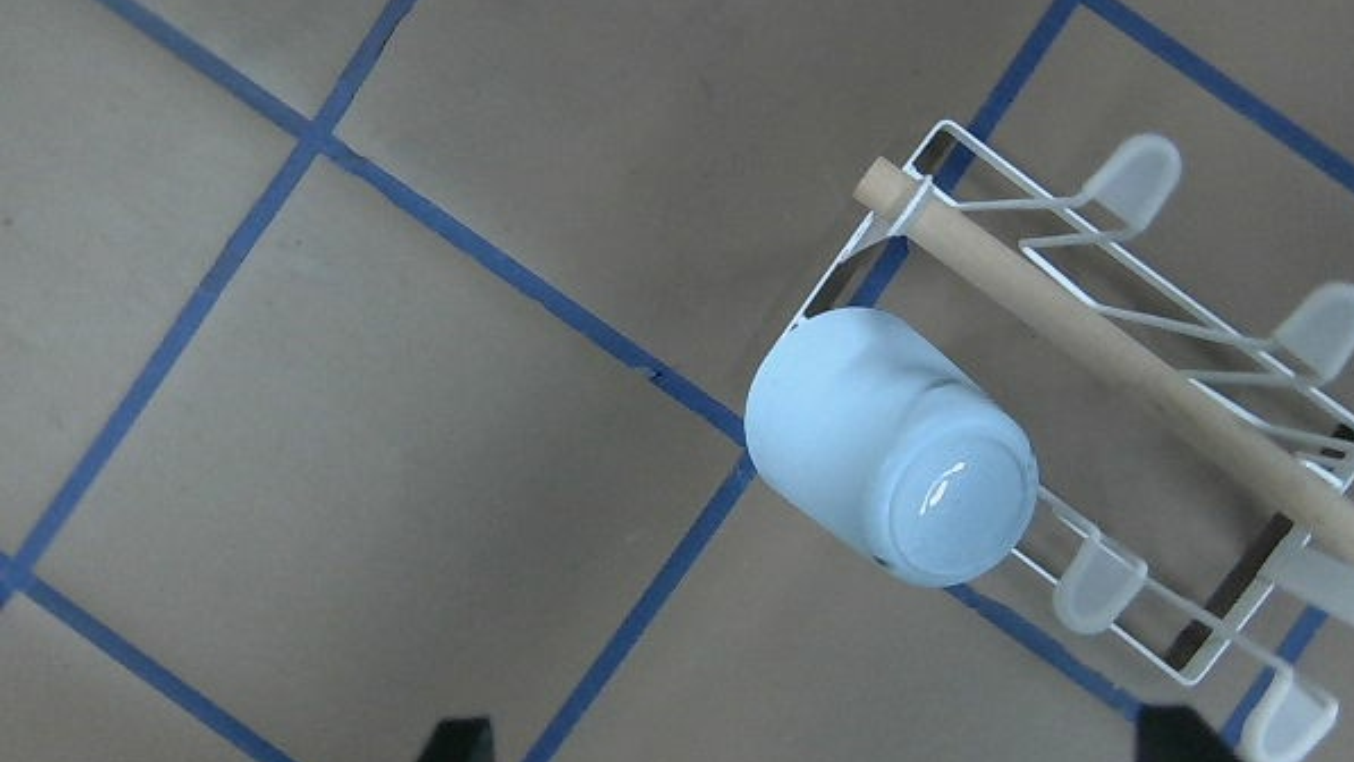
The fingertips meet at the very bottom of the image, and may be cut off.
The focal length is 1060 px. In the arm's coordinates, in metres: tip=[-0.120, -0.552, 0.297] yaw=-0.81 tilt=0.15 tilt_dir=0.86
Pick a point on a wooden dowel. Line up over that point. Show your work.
Wooden dowel: pixel (940, 230)
Where the gripper would land: (771, 511)
Offset right in the image ≈ 0.044 m
Offset up in the image ≈ 0.094 m
Image right, in the arm's axes = (cos(yaw), sin(yaw)) = (cos(-0.81), sin(-0.81)) = (0.689, -0.724)
Image up, in the arm's axes = (-sin(yaw), cos(yaw)) = (0.724, 0.689)
Move = offset right × image right + offset up × image up = 0.044 × (0.689, -0.724) + 0.094 × (0.724, 0.689) = (0.098, 0.033) m
Target = tip + move = (-0.120, -0.552) + (0.098, 0.033) = (-0.022, -0.519) m
Length of the move = √(0.098² + 0.033²) = 0.103 m
Already lined up (within 0.02 m)? 0.103 ≥ 0.02, so no
